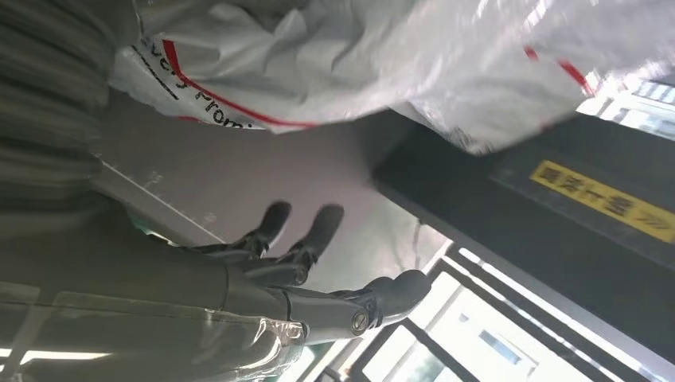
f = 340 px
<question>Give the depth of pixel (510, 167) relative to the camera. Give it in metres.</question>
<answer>approximately 0.272 metres</answer>
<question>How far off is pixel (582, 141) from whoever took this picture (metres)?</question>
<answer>approximately 0.260 metres</answer>
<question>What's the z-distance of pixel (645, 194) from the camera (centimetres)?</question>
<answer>approximately 22.6 centimetres</answer>
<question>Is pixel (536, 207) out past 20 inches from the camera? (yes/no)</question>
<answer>no</answer>
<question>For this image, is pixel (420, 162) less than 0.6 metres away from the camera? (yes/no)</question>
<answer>yes</answer>
